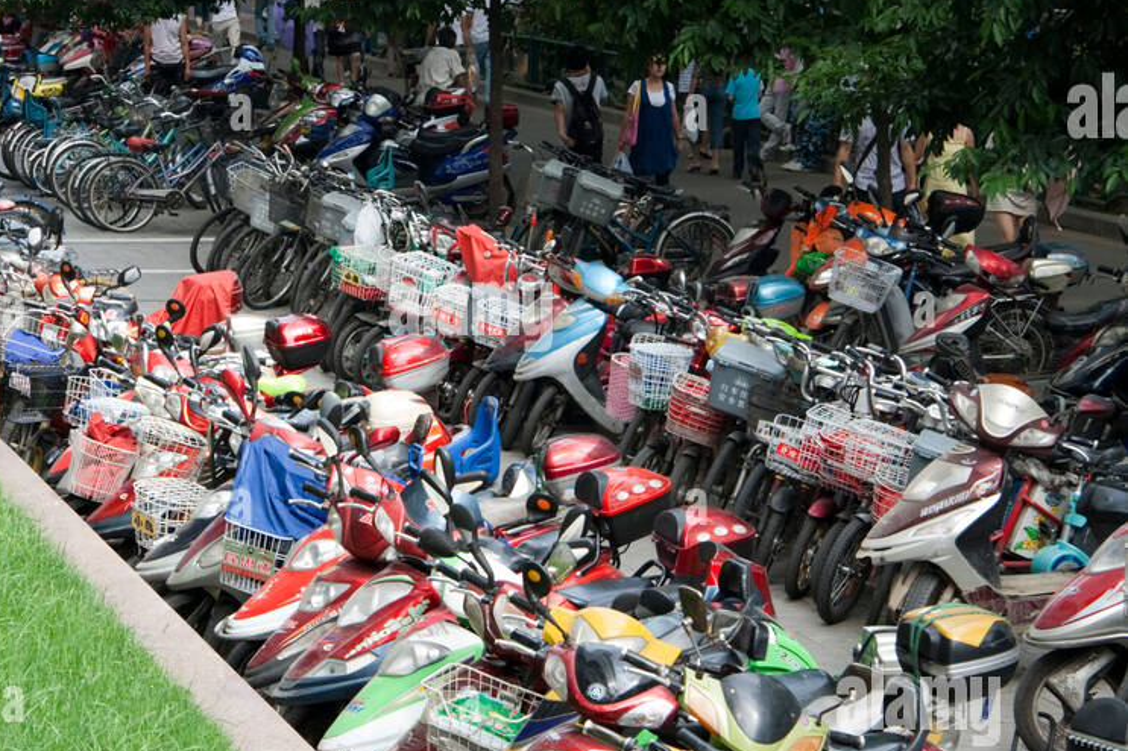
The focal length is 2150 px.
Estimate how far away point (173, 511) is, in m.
8.227
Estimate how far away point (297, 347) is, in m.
10.914
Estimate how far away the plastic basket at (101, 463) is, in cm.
887.5
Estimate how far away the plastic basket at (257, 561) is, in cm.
746.1
